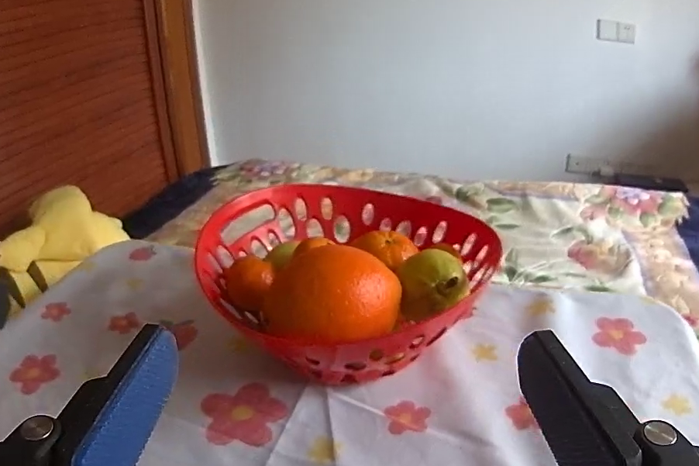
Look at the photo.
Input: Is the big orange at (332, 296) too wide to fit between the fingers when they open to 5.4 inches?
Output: nope
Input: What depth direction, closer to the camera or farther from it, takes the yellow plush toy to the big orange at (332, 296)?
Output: closer
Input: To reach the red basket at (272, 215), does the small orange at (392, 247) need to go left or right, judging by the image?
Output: left
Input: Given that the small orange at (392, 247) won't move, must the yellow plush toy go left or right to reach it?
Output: right
